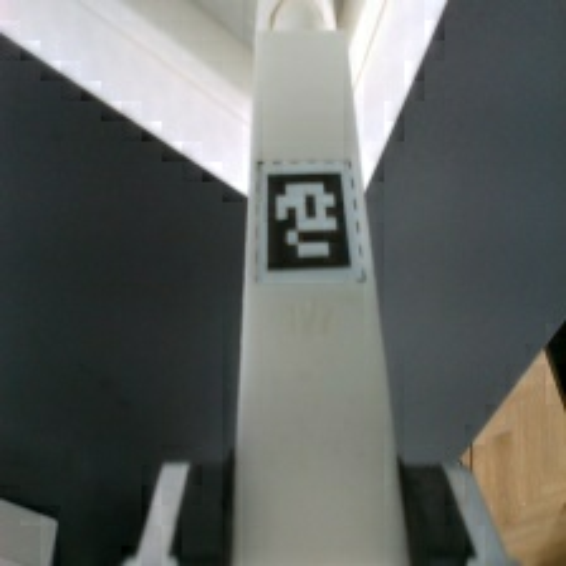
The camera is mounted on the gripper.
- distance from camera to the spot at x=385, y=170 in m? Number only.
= 0.22
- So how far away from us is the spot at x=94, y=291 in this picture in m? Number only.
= 0.25
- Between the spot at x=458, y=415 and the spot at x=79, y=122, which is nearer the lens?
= spot at x=79, y=122
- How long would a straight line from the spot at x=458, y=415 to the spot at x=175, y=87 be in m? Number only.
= 0.24
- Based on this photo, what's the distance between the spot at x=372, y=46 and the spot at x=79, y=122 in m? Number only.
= 0.15
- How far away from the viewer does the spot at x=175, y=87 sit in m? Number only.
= 0.17
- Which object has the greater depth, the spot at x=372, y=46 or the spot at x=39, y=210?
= spot at x=39, y=210
